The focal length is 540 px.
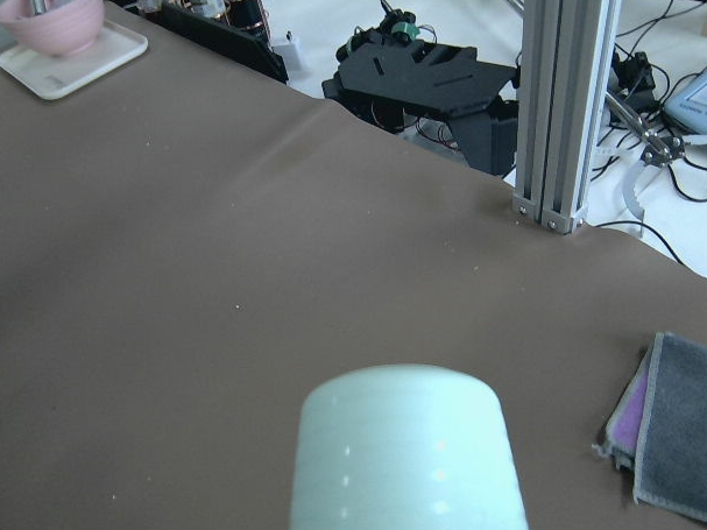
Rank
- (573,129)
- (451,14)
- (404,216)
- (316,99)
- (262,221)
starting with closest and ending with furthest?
(573,129)
(404,216)
(262,221)
(316,99)
(451,14)

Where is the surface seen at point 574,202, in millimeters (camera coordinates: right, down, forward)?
(203, -58, 491)

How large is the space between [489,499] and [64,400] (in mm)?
507

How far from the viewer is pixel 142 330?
549mm

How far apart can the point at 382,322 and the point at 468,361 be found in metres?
0.089

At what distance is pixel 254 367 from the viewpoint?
0.492 m

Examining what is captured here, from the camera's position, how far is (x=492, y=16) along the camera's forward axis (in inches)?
42.00

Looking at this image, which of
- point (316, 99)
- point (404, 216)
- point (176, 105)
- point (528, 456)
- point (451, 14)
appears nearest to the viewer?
point (528, 456)

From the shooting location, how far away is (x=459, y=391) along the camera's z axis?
0.421ft

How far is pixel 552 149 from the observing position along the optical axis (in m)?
0.467

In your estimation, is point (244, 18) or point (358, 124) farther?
point (244, 18)

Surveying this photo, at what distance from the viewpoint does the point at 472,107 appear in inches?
26.37

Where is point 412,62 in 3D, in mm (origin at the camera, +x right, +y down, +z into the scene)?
(84, -286, 759)

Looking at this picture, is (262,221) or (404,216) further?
(262,221)

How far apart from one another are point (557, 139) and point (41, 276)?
581 millimetres

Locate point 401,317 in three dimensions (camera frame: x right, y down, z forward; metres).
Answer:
(0.044, 0.049, 0.498)

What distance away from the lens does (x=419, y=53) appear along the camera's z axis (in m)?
0.779

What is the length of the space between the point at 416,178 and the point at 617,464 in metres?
0.364

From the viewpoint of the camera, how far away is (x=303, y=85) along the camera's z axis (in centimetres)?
100.4

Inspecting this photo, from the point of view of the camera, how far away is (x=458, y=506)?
0.104 meters

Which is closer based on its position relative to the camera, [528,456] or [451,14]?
[528,456]

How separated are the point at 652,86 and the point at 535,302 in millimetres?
472

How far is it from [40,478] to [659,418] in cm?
49.7
